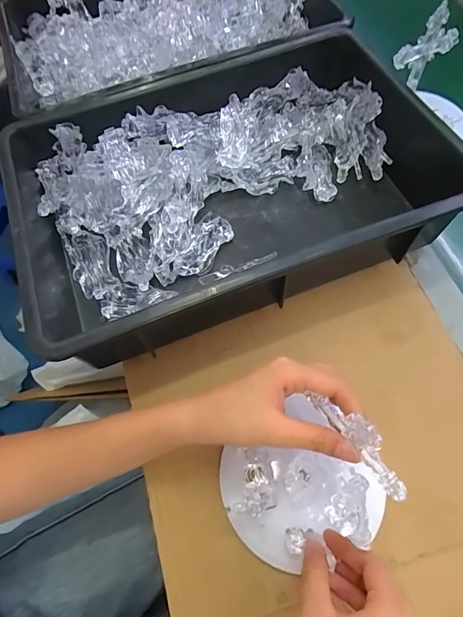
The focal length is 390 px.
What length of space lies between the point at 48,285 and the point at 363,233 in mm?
315

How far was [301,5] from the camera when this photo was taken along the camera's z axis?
494 millimetres

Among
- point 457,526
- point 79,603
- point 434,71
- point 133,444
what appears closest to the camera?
point 133,444

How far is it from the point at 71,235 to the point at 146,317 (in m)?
0.17

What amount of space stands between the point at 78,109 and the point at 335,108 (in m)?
0.29

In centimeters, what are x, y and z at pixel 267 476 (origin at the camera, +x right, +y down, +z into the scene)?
(2.9, 13.5, 31.6)

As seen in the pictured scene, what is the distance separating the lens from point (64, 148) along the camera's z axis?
0.41 metres

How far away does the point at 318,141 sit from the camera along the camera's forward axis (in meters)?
0.45

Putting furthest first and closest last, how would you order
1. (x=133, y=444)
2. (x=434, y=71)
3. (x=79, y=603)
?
(x=434, y=71), (x=79, y=603), (x=133, y=444)

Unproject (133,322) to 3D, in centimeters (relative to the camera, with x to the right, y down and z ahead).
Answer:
(-7.5, 1.1, 29.4)

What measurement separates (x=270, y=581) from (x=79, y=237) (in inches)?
13.81

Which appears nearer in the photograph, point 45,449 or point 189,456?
point 45,449

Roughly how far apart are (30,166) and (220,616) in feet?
1.51

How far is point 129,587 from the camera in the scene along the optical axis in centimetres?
39.1

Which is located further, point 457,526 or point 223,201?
point 223,201

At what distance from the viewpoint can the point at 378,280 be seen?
1.300 feet

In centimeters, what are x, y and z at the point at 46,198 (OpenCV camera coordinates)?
(-19.3, -11.5, 39.4)

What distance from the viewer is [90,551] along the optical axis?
0.39m

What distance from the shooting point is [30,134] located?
396 millimetres

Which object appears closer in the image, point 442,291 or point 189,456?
point 189,456

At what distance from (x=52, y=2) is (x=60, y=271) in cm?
40.2

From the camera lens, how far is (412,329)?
0.38 metres

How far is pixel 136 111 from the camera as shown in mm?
398
